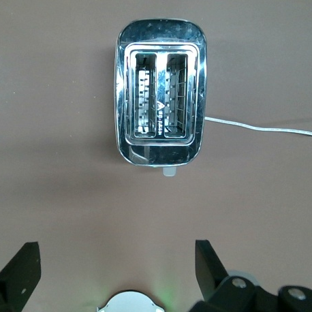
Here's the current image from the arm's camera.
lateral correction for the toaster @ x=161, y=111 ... right
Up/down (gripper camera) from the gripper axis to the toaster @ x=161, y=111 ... up
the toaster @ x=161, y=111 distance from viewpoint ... 44.8cm
